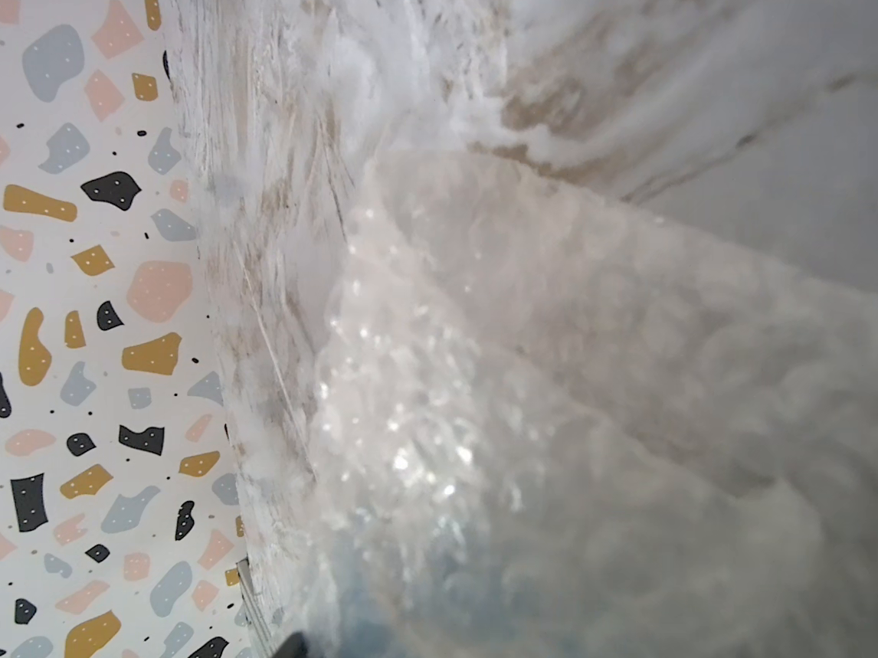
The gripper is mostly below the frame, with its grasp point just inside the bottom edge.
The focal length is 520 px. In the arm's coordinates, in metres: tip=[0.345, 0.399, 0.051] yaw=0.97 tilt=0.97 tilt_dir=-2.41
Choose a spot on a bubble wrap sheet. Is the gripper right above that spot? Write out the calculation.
Bubble wrap sheet: at (676, 472)
Spot straight below the gripper: (484, 656)
Gap right in the image ≈ 0.015 m
Gap up in the image ≈ 0.033 m
Image right, in the arm's axes = (cos(yaw), sin(yaw)) = (cos(0.97), sin(0.97)) = (0.565, 0.825)
Image up, in the arm's axes = (-sin(yaw), cos(yaw)) = (-0.825, 0.565)
Move = gap right * image right + gap up * image up = 0.015 * (0.565, 0.825) + 0.033 * (-0.825, 0.565) = (-0.019, 0.031) m
Goal = tip + move = (0.345, 0.399) + (-0.019, 0.031) = (0.326, 0.430) m
Distance to move = sqrt((-0.019)^2 + 0.031^2) = 0.036 m
Lined up (within 0.02 m)? 0.036 >= 0.02, so no
